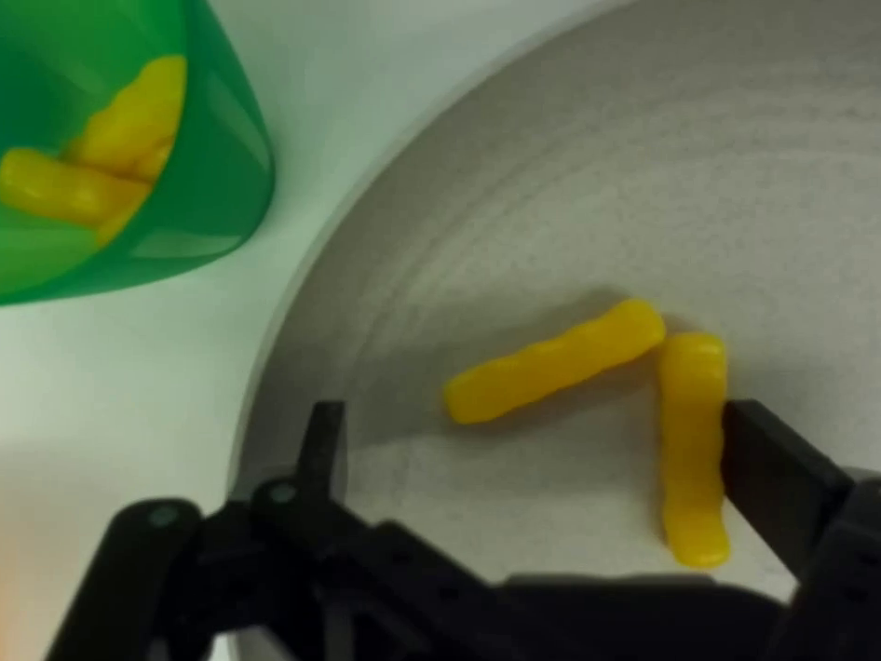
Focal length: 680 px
the green cup at (215, 176)-the slanted stick at (555, 363) closer to camera ... the green cup
physical length of the slanted stick at (555, 363) ... 6 cm
the straight yellow stick at (695, 448) ↔ the pale plate at (820, 234) distance ... 6 cm
spatial distance the slanted stick at (555, 363) to the green cup at (215, 176) ... 9 cm
